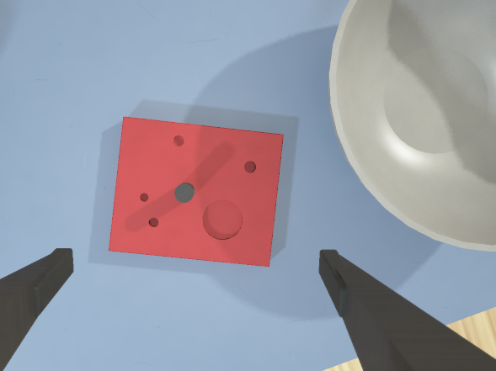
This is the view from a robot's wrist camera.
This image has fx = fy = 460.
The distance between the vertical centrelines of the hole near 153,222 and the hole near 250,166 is 0.06 m.
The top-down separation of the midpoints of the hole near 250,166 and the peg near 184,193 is 0.04 m.
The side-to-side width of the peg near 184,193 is 0.01 m.
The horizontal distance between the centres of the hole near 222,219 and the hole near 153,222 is 0.04 m.
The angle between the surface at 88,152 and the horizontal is 0 degrees.
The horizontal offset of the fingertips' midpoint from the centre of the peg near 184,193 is 0.02 m.
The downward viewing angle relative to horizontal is 84 degrees.
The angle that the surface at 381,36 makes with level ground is 40 degrees.
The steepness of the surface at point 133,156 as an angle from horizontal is 0 degrees.
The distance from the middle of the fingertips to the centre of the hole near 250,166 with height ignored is 0.04 m.
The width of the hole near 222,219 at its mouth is 0.02 m.
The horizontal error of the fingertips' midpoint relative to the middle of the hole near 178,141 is 0.05 m.
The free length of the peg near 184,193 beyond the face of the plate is 0.02 m.
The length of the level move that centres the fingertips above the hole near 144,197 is 0.03 m.
